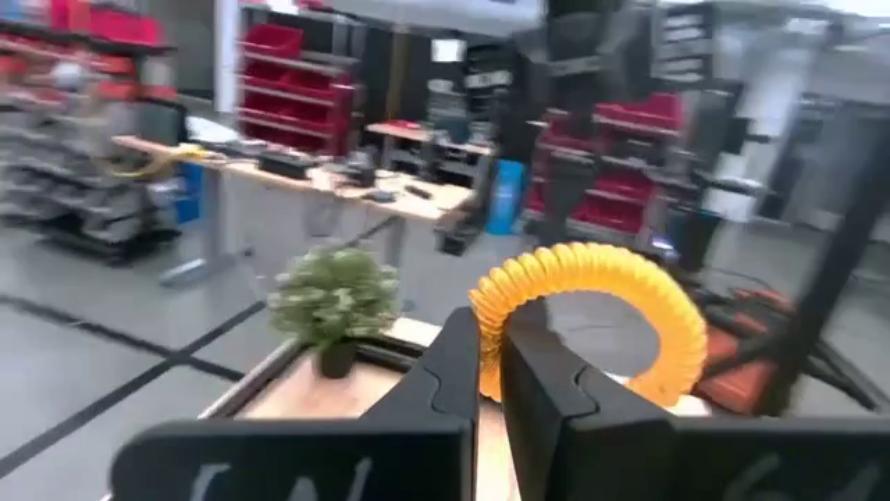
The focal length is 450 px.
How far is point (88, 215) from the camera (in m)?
2.510
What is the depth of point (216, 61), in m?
4.627
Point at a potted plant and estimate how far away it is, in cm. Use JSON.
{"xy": [331, 299], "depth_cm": 65.3}
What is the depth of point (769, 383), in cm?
64.1
